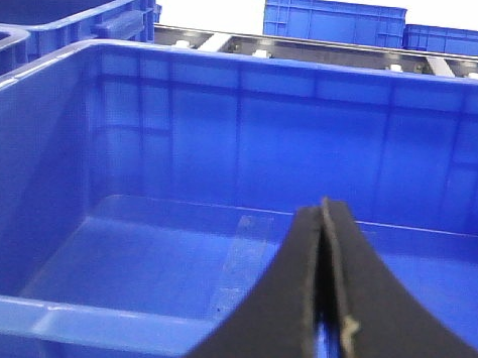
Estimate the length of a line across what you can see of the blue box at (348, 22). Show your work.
Actual size ≈ 42.4 cm
Edge pixels: (264, 14), (404, 28)
Size in the image = sqrt((404 - 264)^2 + (28 - 14)^2) = 141 px
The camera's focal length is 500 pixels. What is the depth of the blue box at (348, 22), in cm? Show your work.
Depth = focal length * actual size / size in the image = 500 * 42.4 / 141 = 150.4 cm
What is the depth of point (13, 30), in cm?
46.0
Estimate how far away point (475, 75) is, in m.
1.109
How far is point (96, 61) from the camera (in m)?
0.448
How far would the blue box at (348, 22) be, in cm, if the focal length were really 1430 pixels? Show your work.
Depth = focal length * actual size / size in the image = 1430 * 42.4 / 141 = 430.0 cm
